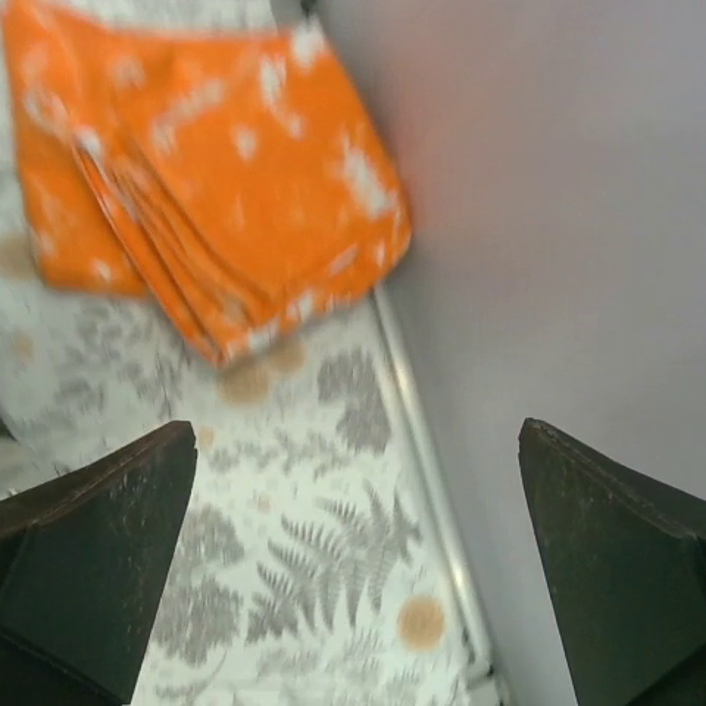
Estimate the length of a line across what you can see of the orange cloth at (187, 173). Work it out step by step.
Actual size ≈ 27.6 cm
Edge pixels: (24, 192), (384, 151)
Size in pixels = √((384 - 24)² + (192 - 151)²) = 362 px
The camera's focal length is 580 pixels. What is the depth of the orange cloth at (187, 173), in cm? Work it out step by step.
Depth = focal length · actual size / size in pixels = 580 · 27.6 / 362 = 44.2 cm
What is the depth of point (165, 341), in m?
0.44
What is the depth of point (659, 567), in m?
0.08
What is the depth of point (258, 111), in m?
0.45
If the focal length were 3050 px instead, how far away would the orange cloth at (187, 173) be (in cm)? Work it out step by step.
Depth = focal length · actual size / size in pixels = 3050 · 27.6 / 362 = 232.5 cm
